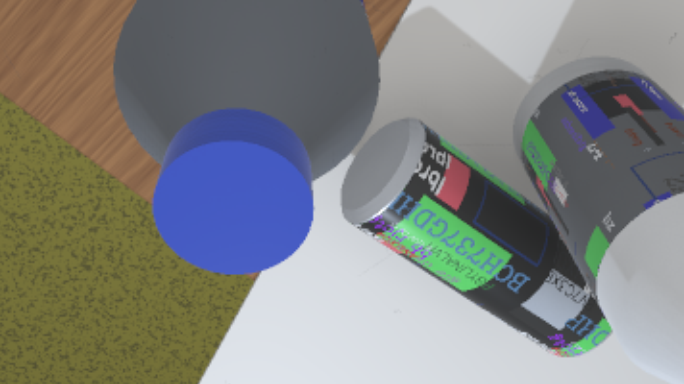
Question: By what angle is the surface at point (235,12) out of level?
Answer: Approximately 61°.

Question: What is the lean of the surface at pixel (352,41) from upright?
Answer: Approximately 29°.

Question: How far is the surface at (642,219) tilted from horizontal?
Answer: Approximately 90°.

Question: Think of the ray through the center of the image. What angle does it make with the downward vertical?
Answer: Approximately 33°.

